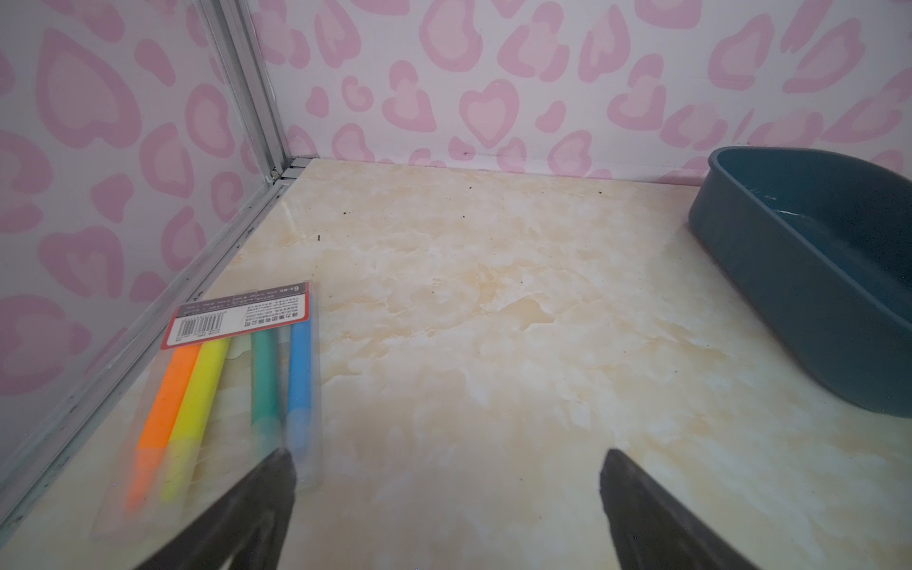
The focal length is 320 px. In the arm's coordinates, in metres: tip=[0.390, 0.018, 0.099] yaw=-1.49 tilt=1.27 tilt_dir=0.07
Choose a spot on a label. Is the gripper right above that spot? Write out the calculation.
Label: pixel (242, 313)
Where the gripper would land: (435, 540)
Error right in the picture ~ -0.138 m
Error up in the picture ~ 0.120 m
Picture right, in the arm's axes = (cos(yaw), sin(yaw)) = (cos(-1.49), sin(-1.49)) = (0.081, -0.997)
Picture up, in the arm's axes = (-sin(yaw), cos(yaw)) = (0.997, 0.081)
Move = error right * picture right + error up * picture up = -0.138 * (0.081, -0.997) + 0.120 * (0.997, 0.081) = (0.108, 0.147) m
Goal = tip + move = (0.390, 0.018) + (0.108, 0.147) = (0.498, 0.165) m
Distance to move = sqrt(0.108**2 + 0.147**2) = 0.182 m
Lined up (within 0.02 m)? 0.182 >= 0.02, so no
